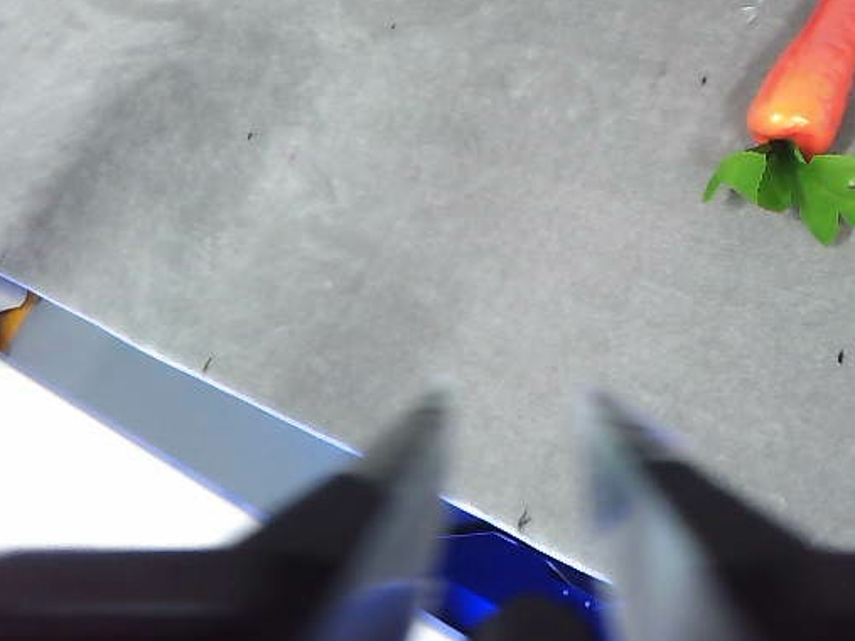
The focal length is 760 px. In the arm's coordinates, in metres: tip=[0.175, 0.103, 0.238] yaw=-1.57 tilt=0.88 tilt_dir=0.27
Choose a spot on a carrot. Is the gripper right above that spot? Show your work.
Carrot: at (801, 98)
Where the gripper would land: (672, 547)
Error right in the image ≈ 0.079 m
Error up in the image ≈ 0.189 m
Image right, in the arm's axes = (cos(yaw), sin(yaw)) = (cos(-1.57), sin(-1.57)) = (0.001, -1.000)
Image up, in the arm's axes = (-sin(yaw), cos(yaw)) = (1.000, 0.001)
Move = error right · image right + error up · image up = 0.079 · (0.001, -1.000) + 0.189 · (1.000, 0.001) = (0.189, -0.079) m
Goal = tip + move = (0.175, 0.103) + (0.189, -0.079) = (0.364, 0.024) m
Length of the move = √(0.189² + (-0.079)²) = 0.205 m
Lined up (within 0.02 m)? 0.205 ≥ 0.02, so no
